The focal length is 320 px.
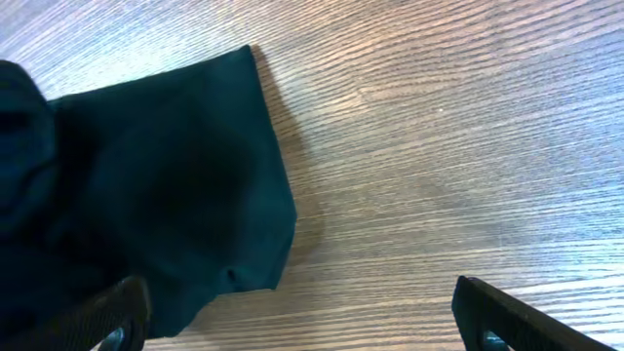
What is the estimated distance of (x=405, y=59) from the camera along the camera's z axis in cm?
17.3

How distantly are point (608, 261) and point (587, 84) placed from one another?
91 millimetres

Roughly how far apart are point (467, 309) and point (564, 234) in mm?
118

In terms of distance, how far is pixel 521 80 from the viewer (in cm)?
15.8

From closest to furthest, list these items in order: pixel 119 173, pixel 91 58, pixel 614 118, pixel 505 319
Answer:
pixel 505 319 < pixel 614 118 < pixel 119 173 < pixel 91 58

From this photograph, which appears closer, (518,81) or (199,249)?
(518,81)

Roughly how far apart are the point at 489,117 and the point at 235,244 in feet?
0.533

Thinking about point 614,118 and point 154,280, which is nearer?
point 614,118

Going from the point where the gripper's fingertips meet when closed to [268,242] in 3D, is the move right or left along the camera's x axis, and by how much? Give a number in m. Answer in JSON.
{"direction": "left", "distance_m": 0.025}

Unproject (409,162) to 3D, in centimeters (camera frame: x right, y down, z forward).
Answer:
(5.8, -0.7, 18.2)

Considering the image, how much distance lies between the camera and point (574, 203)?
0.161 metres

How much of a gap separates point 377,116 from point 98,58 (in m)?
0.211

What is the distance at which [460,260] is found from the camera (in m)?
0.183

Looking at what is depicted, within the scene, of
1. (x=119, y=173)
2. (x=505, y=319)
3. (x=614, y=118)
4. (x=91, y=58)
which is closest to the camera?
(x=505, y=319)

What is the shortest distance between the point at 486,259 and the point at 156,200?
20.2cm

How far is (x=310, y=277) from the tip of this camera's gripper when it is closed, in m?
0.124

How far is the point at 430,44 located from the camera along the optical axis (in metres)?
0.168

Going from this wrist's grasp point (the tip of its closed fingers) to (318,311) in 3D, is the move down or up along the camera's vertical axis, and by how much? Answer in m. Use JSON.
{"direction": "down", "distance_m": 0.059}

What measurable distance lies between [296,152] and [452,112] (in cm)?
9.3

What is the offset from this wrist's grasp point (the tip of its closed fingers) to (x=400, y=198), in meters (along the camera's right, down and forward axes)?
(0.054, -0.021, 0.092)

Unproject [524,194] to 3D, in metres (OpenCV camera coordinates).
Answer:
(0.115, 0.011, 0.167)

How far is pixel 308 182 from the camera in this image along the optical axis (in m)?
0.202

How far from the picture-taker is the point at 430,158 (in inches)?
7.00

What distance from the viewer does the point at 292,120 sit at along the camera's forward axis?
19.8 centimetres

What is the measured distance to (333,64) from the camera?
184mm

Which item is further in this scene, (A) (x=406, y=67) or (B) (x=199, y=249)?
(B) (x=199, y=249)

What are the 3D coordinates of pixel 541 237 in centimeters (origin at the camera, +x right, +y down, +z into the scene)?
(12.5, 3.4, 16.8)
